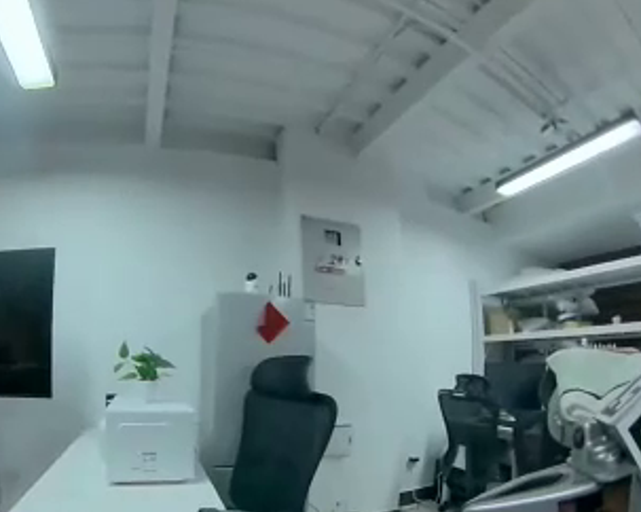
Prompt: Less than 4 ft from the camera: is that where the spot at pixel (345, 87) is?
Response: no

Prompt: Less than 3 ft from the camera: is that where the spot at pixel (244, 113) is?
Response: no

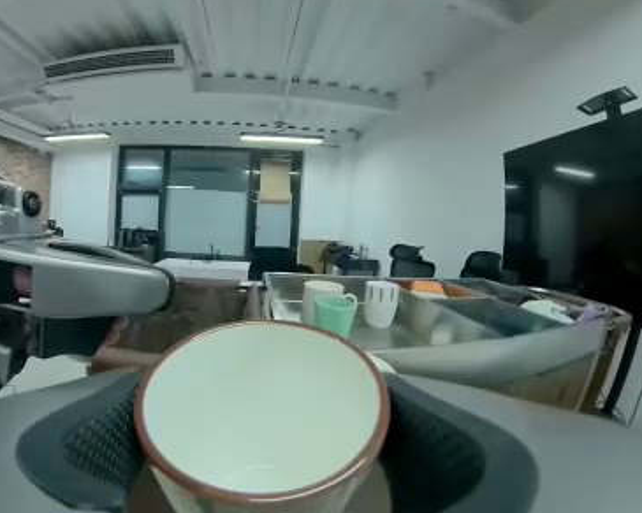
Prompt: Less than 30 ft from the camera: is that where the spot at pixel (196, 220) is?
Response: yes

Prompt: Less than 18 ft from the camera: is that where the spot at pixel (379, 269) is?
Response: yes

